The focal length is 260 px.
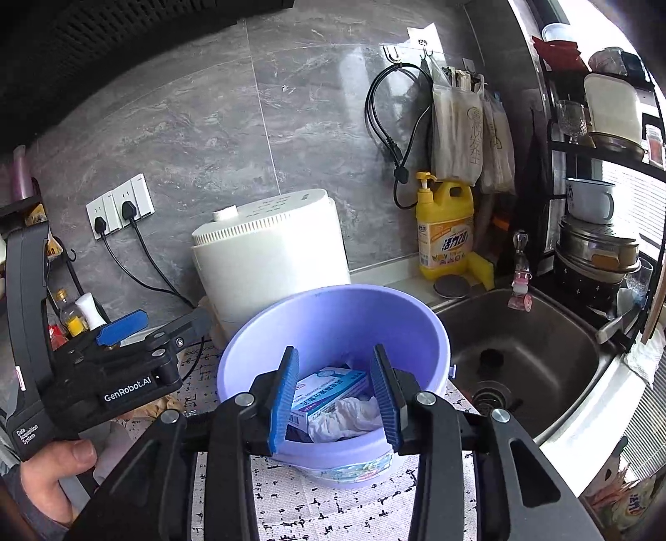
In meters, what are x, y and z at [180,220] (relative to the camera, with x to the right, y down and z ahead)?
(-0.308, -0.131, 0.437)

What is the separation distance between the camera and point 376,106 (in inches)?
16.91

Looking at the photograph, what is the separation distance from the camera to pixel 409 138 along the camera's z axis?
471mm

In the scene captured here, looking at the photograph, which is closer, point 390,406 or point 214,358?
point 390,406

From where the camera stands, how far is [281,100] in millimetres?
390

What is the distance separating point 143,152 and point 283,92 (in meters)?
0.302

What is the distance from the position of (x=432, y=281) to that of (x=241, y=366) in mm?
468

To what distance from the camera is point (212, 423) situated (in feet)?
0.213

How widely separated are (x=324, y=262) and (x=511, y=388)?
0.491 metres

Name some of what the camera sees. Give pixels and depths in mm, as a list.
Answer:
- blue-and-white tablet box (329, 391): 252 mm
- crumpled white tissue (350, 416): 201 mm

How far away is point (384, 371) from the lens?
98 mm

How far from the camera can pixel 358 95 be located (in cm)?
41.4

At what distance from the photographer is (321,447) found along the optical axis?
12.7 centimetres

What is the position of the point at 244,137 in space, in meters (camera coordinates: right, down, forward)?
(-0.167, -0.281, 0.406)

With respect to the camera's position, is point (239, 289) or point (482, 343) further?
point (482, 343)

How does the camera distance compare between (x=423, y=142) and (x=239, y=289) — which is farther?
(x=423, y=142)

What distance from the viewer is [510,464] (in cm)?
4.3

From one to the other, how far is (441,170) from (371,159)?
15.0cm
